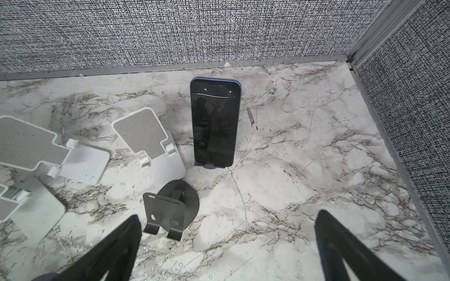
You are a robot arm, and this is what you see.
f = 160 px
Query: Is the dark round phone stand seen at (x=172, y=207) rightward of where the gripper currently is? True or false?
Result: false
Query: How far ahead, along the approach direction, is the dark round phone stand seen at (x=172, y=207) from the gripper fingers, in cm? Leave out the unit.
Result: 8.4
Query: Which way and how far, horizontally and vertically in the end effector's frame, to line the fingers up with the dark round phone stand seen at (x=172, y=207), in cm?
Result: left: 5.8 / down: 8.6
